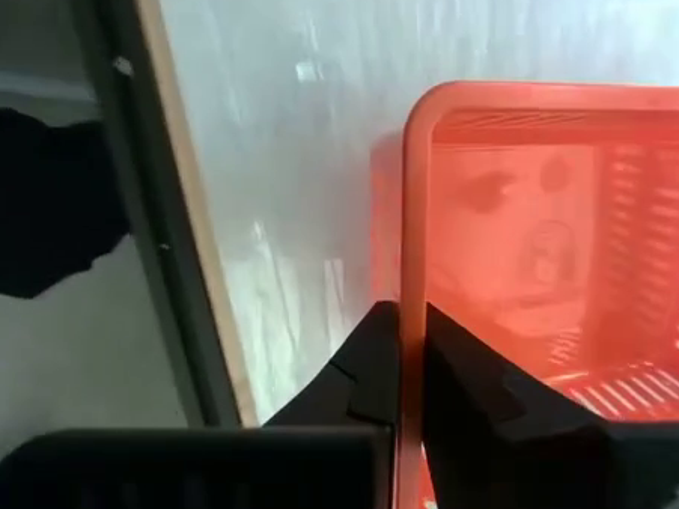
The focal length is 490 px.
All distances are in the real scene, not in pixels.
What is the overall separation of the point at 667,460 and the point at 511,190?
14.9cm

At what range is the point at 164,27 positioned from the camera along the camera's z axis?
0.512ft

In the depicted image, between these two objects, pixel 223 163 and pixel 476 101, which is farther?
pixel 223 163

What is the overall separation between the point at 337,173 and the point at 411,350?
0.320 feet

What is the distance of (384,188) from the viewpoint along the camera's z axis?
0.171 m

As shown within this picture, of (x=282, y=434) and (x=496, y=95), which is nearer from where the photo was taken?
(x=282, y=434)

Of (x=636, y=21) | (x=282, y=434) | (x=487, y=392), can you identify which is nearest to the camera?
(x=282, y=434)

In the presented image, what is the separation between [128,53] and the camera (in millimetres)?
155

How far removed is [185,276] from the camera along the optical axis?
0.176 meters

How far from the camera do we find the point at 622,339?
196 millimetres

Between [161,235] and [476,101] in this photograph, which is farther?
[161,235]

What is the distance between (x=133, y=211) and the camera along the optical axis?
0.168 meters

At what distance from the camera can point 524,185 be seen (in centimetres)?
17.4

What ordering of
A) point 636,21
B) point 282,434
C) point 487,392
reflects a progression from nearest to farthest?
point 282,434 < point 487,392 < point 636,21

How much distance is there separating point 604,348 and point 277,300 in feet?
0.441

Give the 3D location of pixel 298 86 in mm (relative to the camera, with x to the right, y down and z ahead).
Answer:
(-13, -55, 162)

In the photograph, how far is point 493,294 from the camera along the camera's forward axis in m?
0.183

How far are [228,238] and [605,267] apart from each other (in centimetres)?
14.5

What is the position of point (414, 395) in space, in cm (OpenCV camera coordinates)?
(1.3, 2.5, 8.5)

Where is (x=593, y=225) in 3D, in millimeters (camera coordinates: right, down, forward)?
(98, -11, 182)

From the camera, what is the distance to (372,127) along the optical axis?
0.166 m

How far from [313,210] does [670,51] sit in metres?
0.136

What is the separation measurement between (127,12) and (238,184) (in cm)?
6.1
